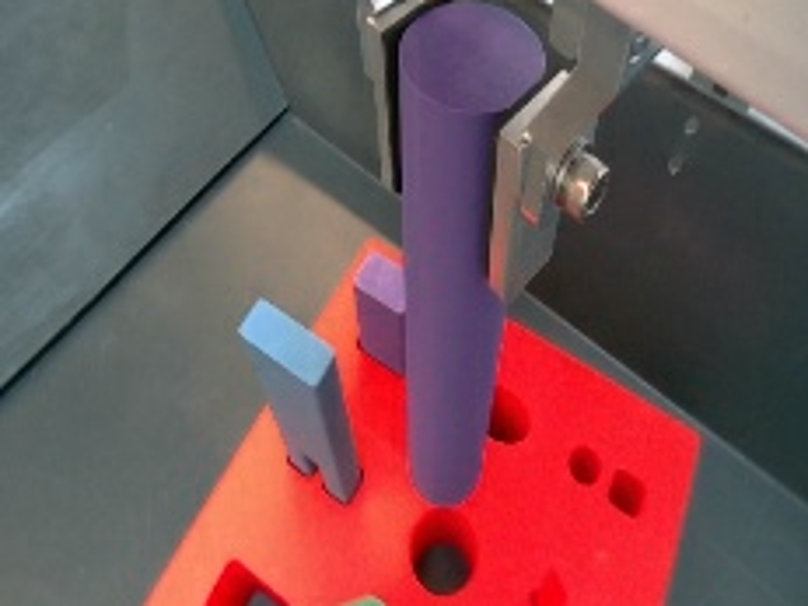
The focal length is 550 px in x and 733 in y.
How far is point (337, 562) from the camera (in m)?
0.28
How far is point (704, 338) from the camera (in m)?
0.35
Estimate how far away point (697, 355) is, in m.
0.36
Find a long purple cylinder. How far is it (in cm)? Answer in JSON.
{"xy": [463, 64], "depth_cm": 12.5}
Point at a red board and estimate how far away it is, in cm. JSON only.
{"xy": [582, 495], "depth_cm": 30.2}
